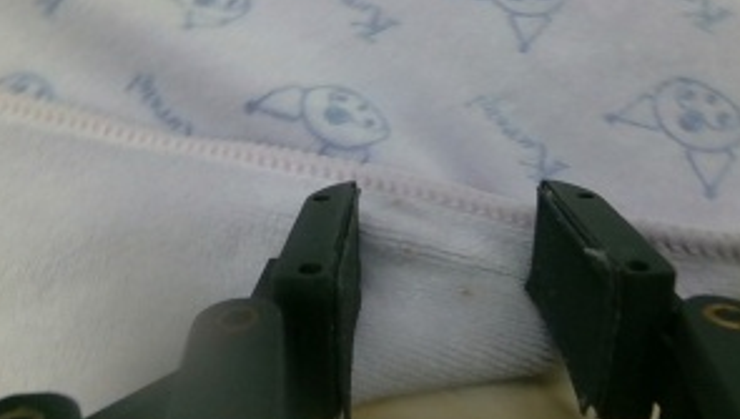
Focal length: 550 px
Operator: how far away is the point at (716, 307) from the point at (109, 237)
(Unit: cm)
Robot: The distance is about 10.6 centimeters.
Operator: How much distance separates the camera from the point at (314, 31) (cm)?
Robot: It's 14.4 centimeters away.
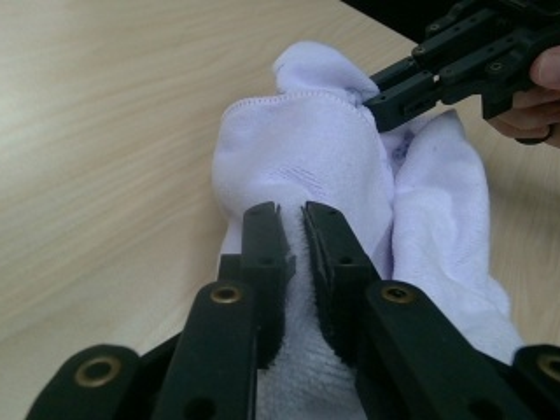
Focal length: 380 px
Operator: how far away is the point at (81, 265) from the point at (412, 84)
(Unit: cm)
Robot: The distance is about 20.1 centimeters.
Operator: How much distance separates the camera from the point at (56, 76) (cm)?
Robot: It's 25.2 centimeters away.
